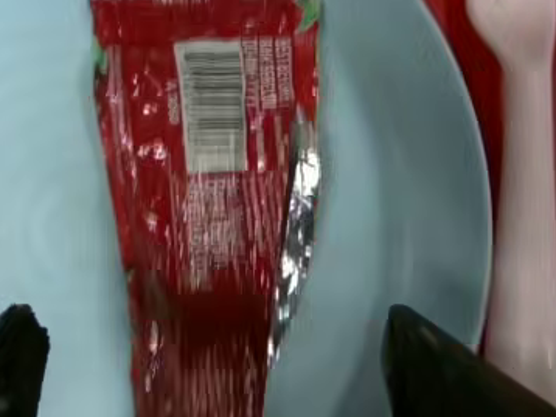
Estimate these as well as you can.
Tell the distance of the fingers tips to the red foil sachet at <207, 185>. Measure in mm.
~38 mm.
